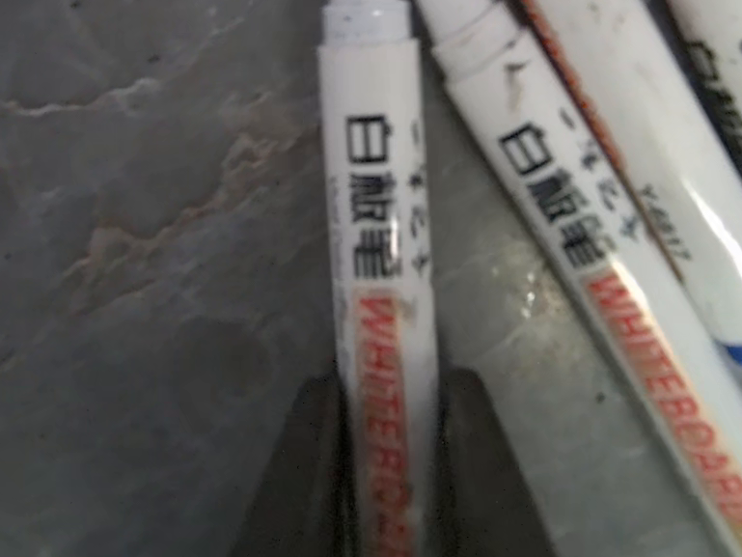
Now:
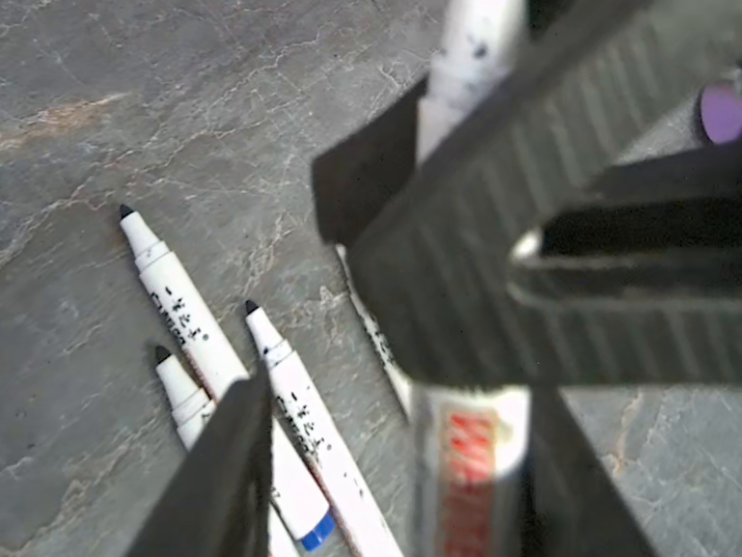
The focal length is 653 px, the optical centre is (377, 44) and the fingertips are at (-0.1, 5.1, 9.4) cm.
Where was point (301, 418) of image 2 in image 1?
out of view
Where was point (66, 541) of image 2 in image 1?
[233, 238]
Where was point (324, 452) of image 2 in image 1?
out of view
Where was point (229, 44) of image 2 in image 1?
out of view
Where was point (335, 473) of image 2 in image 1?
out of view
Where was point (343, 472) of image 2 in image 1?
out of view
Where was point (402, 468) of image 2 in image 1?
out of view
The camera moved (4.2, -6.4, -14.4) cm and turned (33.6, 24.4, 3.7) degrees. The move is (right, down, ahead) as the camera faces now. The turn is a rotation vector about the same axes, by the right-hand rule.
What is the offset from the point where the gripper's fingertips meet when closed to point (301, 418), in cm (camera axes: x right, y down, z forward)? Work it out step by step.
Same point in image 1: out of view, so can't triangulate
Depth ~ 22.7 cm
Right of the camera ~ -2.6 cm
Down from the camera ~ 12.2 cm
From the fingertips = (right, down, depth) - fingertips = (-2.6, 12.2, 22.7) - (-0.1, 5.1, 9.4) = (-2.5, 7.1, 13.3) cm
Between the fingers? no
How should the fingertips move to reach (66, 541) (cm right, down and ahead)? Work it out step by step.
Same point in image 1: (233, 238)
Lens distortion: small
Without the rotation = (233, 238) rotated by (-33.6, -24.4, -3.7) degrees = (-296, 1060)
Shift in y = 1060 - 541 = 519 px
Pixels from centre = 1060 - 44 = 1016 px
Depth = (focal length * move down - pixels from centre * move ahead) / shift = (653 * (-6.4) - 1016 * (-14.4)) / 519 = (-4179.2 - (-14630.4)) / 519 = 10451.2 / 519 = 20.1 cm
Right of the camera ~ -9.6 cm
Down from the camera ~ 14.4 cm
From the fingertips = (right, down, depth) - fingertips = (-9.6, 14.4, 20.1) - (-0.1, 5.1, 9.4) = (-9.5, 9.3, 10.7) cm
Between the fingers? no
